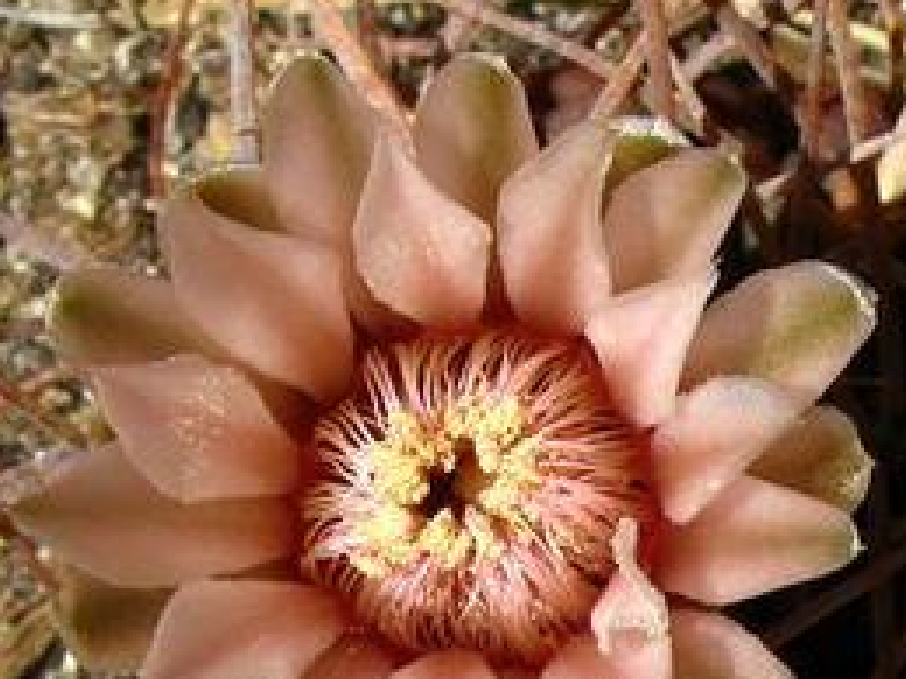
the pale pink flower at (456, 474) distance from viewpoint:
7.8 in
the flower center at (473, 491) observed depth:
7.8 in
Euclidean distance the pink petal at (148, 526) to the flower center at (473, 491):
0.7 in
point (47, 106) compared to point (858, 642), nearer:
point (858, 642)
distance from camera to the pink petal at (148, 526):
7.6 in
